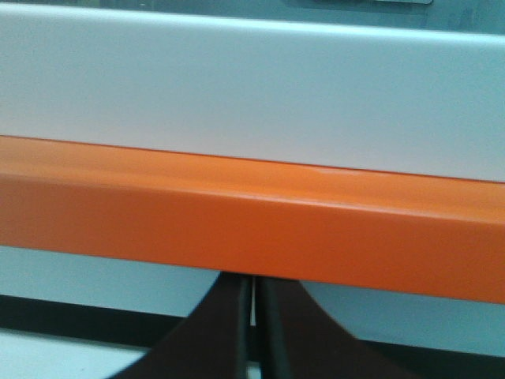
Fingertips to the orange rail at x=252, y=222, what's the distance?

My estimate: 2.5cm.

